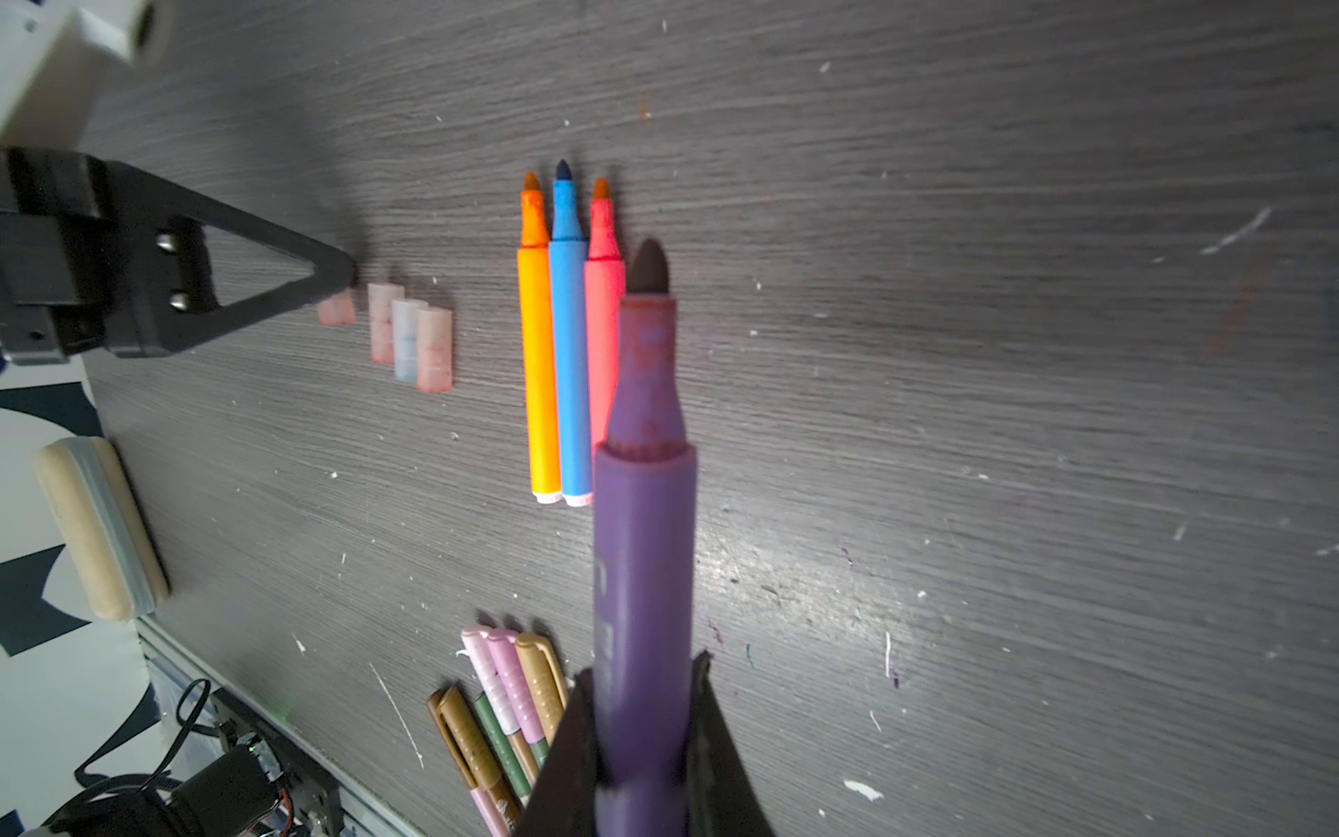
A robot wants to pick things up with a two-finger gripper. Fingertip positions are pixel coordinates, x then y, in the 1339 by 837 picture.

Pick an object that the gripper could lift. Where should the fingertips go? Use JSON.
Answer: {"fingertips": [[395, 242], [440, 423]]}

